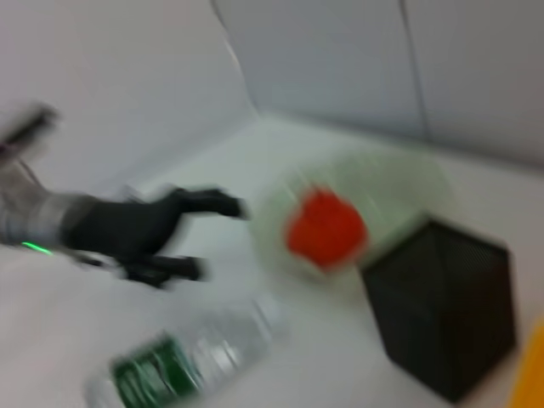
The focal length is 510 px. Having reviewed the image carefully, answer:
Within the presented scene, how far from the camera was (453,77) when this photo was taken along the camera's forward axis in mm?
614

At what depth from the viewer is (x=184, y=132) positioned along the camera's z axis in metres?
0.952

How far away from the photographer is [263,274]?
54.1 cm

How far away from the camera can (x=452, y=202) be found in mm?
539

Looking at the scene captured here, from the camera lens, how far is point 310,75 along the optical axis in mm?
811

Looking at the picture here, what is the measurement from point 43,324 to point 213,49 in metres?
0.554

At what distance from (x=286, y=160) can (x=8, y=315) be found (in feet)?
1.337

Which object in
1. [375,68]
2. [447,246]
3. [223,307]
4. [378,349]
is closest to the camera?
[447,246]

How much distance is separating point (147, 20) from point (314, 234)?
1.740 feet

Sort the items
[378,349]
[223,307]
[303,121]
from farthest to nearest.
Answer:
[303,121], [223,307], [378,349]

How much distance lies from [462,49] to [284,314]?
0.354 metres

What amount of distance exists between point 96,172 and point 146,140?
0.102 meters

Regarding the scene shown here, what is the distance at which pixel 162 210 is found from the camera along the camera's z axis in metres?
0.422

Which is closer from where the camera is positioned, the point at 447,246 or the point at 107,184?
the point at 447,246

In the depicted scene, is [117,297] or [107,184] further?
[107,184]

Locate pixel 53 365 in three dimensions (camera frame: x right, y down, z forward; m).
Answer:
(-0.232, 0.165, 0.537)

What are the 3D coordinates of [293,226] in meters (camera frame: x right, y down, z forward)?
(0.016, 0.022, 0.524)

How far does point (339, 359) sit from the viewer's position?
42.4cm

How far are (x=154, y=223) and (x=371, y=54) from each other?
413 millimetres

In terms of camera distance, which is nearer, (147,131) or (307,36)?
(307,36)

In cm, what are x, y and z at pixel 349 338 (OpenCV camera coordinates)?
(6.1, 11.3, 43.8)

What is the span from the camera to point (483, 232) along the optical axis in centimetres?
49.1

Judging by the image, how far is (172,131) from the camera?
0.944m
